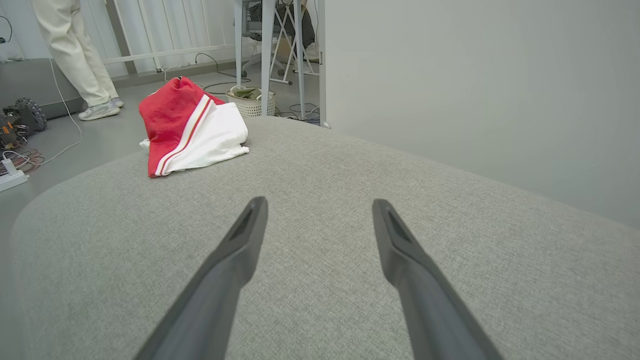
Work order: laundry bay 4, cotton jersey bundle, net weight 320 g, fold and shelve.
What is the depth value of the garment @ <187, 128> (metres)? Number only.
0.394

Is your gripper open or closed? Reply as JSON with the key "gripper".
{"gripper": "open"}

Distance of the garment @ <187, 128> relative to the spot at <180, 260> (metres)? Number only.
0.229

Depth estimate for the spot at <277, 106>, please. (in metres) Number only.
1.847

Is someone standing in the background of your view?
Yes, the legs of a person in light-coloured trousers are visible in the background.

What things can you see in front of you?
I can see a crumpled red and white cloth, a grey fabric-like surface, a person's legs, a white basket, some cables and my two gripper fingers.

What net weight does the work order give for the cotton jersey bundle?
320 g

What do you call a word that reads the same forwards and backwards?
A word that reads the same in both directions is called a palindrome.

